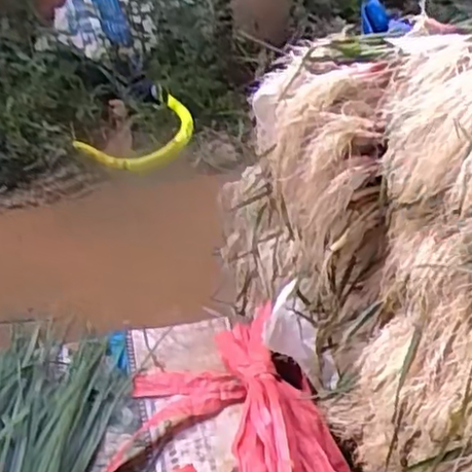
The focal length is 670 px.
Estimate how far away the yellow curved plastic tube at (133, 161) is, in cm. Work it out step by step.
Opposite edges: (94, 160), (191, 113)
Actual size ≈ 29.8 cm
Size in pixels = √((191 - 94)² + (160 - 113)²) = 108 px
Distance = focal length × actual size / size in pixels = 670 × 29.8 / 108 = 184.9 cm
